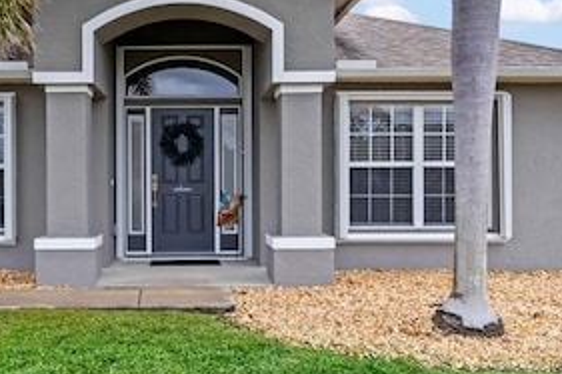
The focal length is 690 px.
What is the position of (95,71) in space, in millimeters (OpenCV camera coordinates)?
(-2464, -1535, 8868)

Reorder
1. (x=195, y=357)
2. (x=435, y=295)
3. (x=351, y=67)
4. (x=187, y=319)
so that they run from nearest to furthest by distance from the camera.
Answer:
(x=195, y=357), (x=187, y=319), (x=435, y=295), (x=351, y=67)

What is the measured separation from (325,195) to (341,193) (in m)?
0.24

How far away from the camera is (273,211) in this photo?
10526 millimetres

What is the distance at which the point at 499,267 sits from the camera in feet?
37.5

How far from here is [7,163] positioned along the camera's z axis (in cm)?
1001

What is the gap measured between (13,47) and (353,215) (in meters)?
5.76

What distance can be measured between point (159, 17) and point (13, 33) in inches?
97.9

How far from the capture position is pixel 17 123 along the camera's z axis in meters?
10.1

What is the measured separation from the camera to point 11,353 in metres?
5.51

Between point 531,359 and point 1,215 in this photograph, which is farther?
point 1,215

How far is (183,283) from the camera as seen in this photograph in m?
9.11

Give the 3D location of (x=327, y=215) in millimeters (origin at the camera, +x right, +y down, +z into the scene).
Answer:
(673, 437, 10960)

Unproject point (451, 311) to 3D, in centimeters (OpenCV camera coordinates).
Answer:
(158, 118, 686)

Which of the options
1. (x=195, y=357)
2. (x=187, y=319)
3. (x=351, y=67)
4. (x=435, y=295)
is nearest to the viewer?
(x=195, y=357)

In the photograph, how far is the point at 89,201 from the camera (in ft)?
29.5

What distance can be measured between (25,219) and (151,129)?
2.54 m

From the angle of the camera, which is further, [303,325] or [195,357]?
[303,325]

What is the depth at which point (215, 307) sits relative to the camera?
7.55 m

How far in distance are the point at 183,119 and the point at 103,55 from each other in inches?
75.4

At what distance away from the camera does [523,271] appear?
11440 mm

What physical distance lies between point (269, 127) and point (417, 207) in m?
2.64

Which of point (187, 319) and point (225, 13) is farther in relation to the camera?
point (225, 13)
